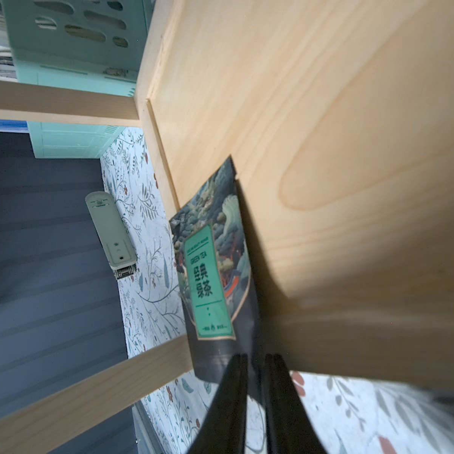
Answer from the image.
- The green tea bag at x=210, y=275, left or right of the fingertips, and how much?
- 2.3 cm left
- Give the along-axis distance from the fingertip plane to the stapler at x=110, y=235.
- 25.1 cm
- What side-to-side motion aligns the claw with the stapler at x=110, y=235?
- 21.2 cm left
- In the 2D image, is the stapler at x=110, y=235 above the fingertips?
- yes
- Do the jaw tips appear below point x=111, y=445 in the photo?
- no
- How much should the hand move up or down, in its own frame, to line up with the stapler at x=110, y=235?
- 8.9 cm down
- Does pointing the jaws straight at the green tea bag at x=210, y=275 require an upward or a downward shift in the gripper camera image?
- up
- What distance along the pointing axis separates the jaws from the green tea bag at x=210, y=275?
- 3.1 cm
